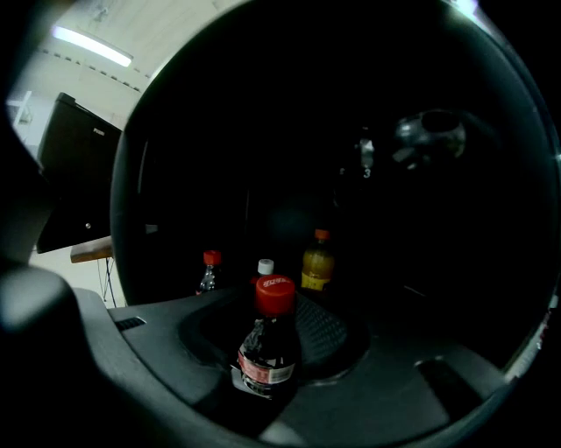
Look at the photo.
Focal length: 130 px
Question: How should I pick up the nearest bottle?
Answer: Grip its sides gently, keeping it upright.

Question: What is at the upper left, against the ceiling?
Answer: It is a long, bright ceiling light.

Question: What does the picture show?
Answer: A dark, fisheye-like view shows several capped drink bottles on a dark surface, with a bright room and a black screen-like panel at the left.

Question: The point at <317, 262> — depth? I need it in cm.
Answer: Looks like 23.9cm.

